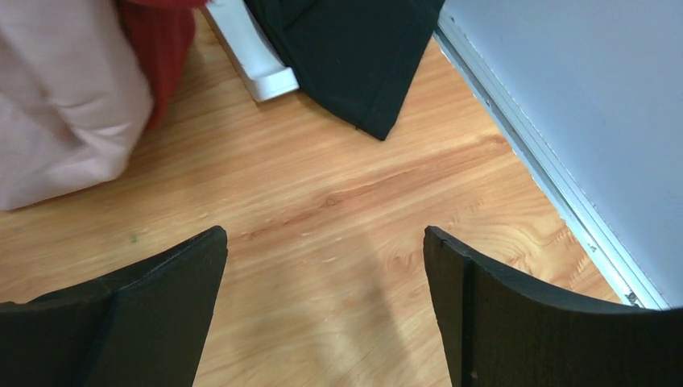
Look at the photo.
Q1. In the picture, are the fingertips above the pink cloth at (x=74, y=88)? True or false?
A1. False.

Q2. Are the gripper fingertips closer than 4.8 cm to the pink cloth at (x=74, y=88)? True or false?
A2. False.

